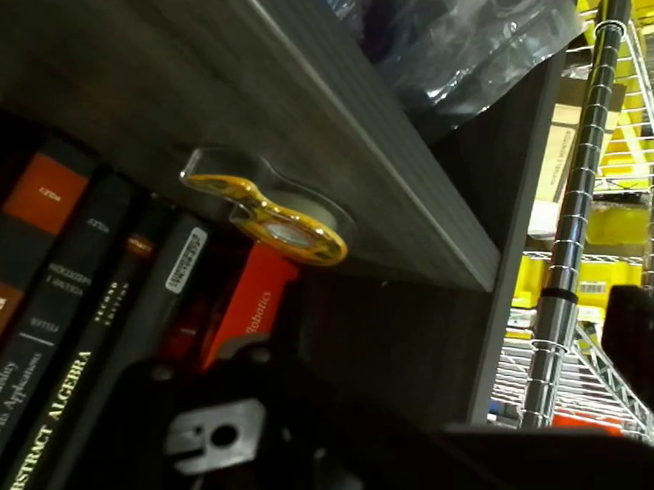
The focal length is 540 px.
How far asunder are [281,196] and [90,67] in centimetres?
9.3

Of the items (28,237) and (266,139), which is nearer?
(266,139)

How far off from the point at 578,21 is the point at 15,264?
358 millimetres

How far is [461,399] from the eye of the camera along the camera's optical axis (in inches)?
11.25

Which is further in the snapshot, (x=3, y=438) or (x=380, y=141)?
(x=3, y=438)

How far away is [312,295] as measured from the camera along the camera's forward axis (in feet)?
1.23

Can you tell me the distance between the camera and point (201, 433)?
0.369 ft

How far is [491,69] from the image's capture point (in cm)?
34.6

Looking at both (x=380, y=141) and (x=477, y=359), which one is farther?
(x=477, y=359)

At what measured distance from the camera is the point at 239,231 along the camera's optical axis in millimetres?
353

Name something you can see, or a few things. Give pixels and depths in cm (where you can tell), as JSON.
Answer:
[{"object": "wire rack", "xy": [554, 325]}, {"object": "side panel", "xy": [397, 331], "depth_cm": 32.6}]

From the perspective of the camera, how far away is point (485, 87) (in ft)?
1.15

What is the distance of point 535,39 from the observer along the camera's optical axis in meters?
0.34

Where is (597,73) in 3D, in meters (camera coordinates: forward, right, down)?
(0.537, 0.279, -0.177)

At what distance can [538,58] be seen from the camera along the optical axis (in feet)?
1.12

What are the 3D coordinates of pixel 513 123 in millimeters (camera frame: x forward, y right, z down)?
(353, 125, -82)

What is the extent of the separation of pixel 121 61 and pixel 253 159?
6.4cm

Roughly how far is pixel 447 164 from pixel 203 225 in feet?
0.56
